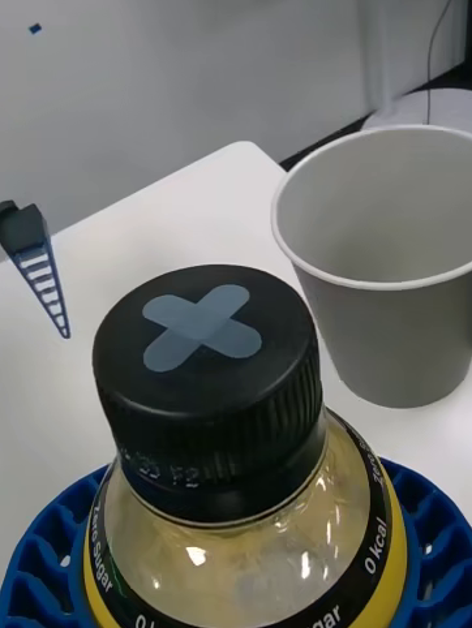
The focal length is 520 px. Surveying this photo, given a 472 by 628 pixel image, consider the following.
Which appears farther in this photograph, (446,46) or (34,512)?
(446,46)

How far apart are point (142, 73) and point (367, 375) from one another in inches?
58.39

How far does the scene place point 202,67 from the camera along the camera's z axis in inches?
67.91

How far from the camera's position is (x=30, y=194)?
1.745 m

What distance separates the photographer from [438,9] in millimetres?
1990

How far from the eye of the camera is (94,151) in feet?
5.736

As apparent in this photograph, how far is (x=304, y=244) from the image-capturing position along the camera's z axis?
0.520 m

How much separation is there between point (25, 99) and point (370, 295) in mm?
1522

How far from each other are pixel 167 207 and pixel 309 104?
1.369 m

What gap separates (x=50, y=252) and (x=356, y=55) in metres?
1.951

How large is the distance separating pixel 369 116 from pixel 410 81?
9.27 inches

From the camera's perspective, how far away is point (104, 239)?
0.894 m

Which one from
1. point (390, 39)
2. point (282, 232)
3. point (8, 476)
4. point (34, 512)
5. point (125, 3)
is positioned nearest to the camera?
point (282, 232)

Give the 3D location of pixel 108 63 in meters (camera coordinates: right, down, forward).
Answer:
(-0.397, -0.785, 1.584)

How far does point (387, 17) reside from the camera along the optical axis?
1.908 m

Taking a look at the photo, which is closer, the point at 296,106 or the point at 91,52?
the point at 91,52

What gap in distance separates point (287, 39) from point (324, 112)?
378 millimetres

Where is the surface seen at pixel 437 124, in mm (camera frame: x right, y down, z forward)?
(807, -760, 2002)

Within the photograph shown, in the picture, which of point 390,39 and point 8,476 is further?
point 390,39

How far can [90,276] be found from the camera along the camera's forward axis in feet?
2.747

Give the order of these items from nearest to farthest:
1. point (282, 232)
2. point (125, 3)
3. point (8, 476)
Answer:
point (282, 232)
point (8, 476)
point (125, 3)

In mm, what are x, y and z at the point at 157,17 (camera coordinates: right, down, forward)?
(-244, -919, 1560)

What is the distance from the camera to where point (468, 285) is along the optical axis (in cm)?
37.9
